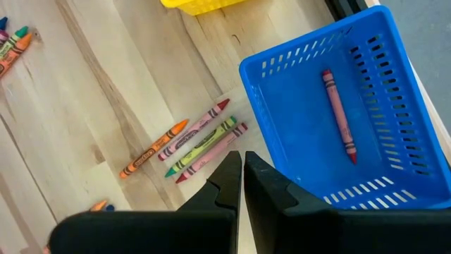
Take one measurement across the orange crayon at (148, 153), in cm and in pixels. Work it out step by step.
Actual span ~ 9.5 cm
Edges: (120, 177), (187, 120)
Span in the image = sqrt((187 - 120)**2 + (177 - 120)**2) = 88 px
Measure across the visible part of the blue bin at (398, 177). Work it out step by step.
Actual span ~ 11.3 cm
Edges: (272, 158), (423, 102)
Span in the image = sqrt((423 - 272)**2 + (158 - 102)**2) = 161 px
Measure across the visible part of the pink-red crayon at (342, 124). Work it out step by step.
Actual span ~ 9.3 cm
Edges: (325, 70), (355, 164)
Span in the image = sqrt((355 - 325)**2 + (164 - 70)**2) = 99 px
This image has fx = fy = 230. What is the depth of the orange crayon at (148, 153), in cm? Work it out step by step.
Distance from the camera = focal length * actual span / span in the image = 230 * 9.5 / 88 = 24.8 cm
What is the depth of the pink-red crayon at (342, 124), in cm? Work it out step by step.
Distance from the camera = focal length * actual span / span in the image = 230 * 9.3 / 99 = 21.6 cm
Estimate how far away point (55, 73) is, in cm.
24.4
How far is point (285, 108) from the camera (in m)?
0.222
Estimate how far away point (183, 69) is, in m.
0.232
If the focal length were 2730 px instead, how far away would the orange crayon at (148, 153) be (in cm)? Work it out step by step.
Distance from the camera = focal length * actual span / span in the image = 2730 * 9.5 / 88 = 294.7 cm
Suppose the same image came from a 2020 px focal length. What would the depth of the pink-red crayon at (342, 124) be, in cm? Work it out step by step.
Distance from the camera = focal length * actual span / span in the image = 2020 * 9.3 / 99 = 189.8 cm
